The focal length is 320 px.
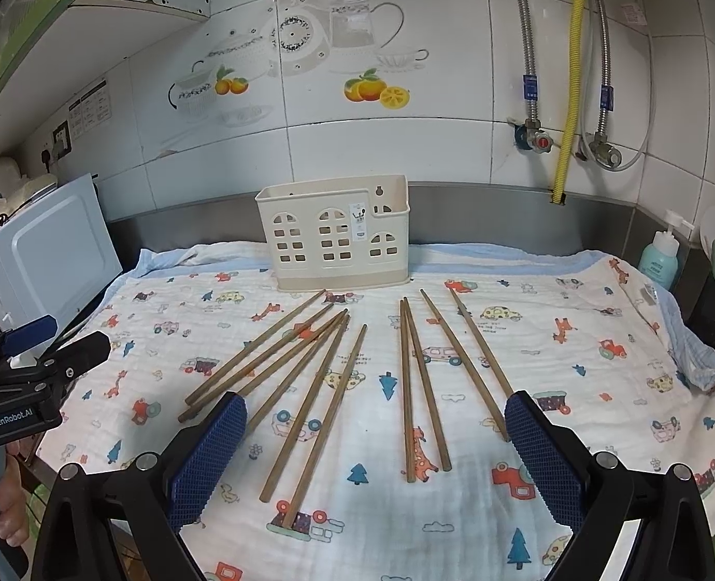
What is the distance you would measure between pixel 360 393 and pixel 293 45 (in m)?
0.510

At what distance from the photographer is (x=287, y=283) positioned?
45.3 centimetres

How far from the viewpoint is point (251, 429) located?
266mm

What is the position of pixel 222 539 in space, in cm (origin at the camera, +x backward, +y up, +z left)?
(-17.3, -18.9, 10.8)

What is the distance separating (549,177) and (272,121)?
478 millimetres

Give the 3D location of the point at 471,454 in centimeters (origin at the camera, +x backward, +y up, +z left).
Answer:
(-22.6, -13.5, -9.3)

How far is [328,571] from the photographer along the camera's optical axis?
0.155 meters

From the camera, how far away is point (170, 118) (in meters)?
0.466

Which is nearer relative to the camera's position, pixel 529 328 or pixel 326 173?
pixel 529 328

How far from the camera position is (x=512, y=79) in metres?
0.375

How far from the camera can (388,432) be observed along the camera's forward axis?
0.838 ft

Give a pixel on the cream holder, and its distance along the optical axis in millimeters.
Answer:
[338,235], 403 millimeters

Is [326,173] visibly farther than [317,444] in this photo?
Yes

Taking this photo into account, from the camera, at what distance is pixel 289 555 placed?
0.545 ft

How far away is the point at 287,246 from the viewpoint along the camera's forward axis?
16.51 inches

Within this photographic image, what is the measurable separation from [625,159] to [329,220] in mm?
538

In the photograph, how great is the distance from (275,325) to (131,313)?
297 millimetres

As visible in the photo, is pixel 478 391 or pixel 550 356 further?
pixel 550 356
